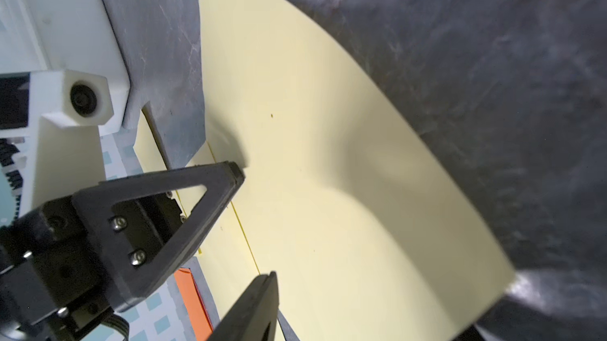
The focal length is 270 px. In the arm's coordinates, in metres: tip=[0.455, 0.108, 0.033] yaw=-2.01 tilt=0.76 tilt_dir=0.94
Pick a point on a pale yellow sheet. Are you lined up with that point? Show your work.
Pale yellow sheet: pixel (381, 250)
Spot straight below the gripper: (381, 262)
Offset right in the image ≈ 0.000 m
Offset up in the image ≈ 0.005 m
Image right, in the arm's axes = (cos(yaw), sin(yaw)) = (cos(-2.01), sin(-2.01)) = (-0.425, -0.905)
Image up, in the arm's axes = (-sin(yaw), cos(yaw)) = (0.905, -0.425)
Move = offset right × image right + offset up × image up = 0.000 × (-0.425, -0.905) + 0.005 × (0.905, -0.425) = (0.005, -0.002) m
Target = tip + move = (0.455, 0.108) + (0.005, -0.002) = (0.460, 0.106) m
Distance to move = √(0.005² + (-0.002)²) = 0.005 m
Lined up (within 0.02 m)? 0.005 < 0.02, so yes
